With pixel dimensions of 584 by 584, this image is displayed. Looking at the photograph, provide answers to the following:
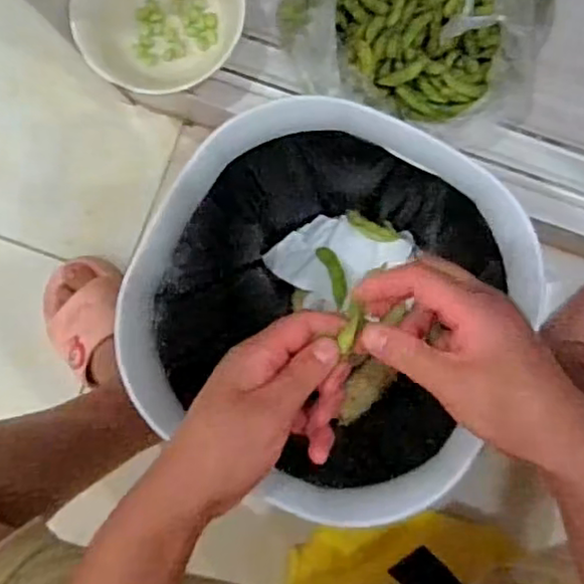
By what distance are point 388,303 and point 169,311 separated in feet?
0.647

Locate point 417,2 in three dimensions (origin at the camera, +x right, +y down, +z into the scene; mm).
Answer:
(118, -269, 585)

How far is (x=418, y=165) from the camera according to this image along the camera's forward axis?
46.5 centimetres

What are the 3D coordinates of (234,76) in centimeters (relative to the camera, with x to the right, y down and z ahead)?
(-5.3, -21.4, 64.3)

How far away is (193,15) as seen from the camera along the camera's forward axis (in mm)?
632

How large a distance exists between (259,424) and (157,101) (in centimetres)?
52.7

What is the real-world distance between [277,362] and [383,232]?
0.277 m

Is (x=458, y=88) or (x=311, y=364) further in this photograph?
(x=458, y=88)

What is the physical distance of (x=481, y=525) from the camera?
71.7cm

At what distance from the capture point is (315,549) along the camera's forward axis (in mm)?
732

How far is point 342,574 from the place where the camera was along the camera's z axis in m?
0.699

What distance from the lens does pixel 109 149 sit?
0.798 meters

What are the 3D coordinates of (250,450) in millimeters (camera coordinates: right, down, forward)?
(-19, 79, 346)

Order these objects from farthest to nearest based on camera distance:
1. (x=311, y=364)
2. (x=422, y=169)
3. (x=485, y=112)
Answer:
(x=485, y=112), (x=422, y=169), (x=311, y=364)

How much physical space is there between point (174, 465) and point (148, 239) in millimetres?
182

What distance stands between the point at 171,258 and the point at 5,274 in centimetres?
41.3

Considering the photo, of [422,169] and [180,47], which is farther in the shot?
[180,47]

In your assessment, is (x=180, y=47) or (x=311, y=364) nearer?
(x=311, y=364)

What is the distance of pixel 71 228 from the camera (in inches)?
32.50

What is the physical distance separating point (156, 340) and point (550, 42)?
48.0 centimetres

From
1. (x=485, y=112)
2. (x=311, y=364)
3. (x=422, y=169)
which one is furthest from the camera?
(x=485, y=112)

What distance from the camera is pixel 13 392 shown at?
795 millimetres

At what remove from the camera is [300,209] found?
66.3cm
